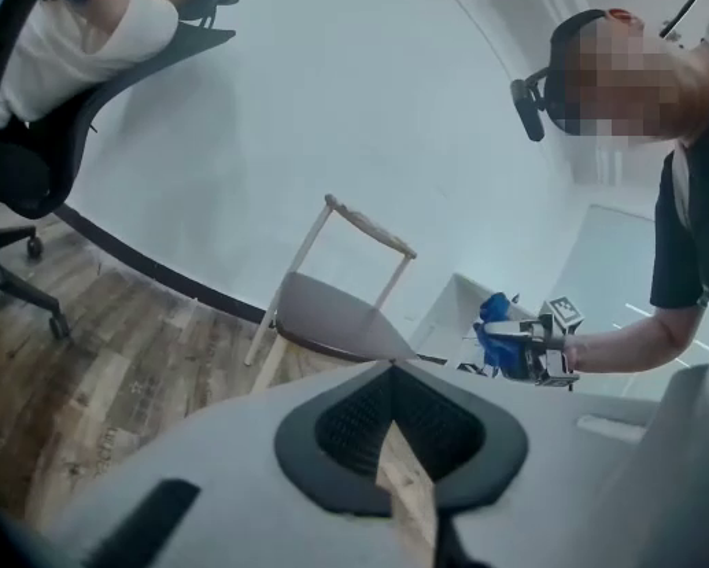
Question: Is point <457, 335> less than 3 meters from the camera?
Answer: Yep

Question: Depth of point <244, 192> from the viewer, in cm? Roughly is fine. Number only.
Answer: 75

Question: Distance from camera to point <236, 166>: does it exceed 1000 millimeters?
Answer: Nope

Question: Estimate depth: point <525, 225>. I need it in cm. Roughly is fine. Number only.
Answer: 140

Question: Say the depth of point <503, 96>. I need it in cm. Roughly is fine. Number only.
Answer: 84

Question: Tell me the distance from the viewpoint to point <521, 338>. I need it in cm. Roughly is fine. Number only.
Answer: 28

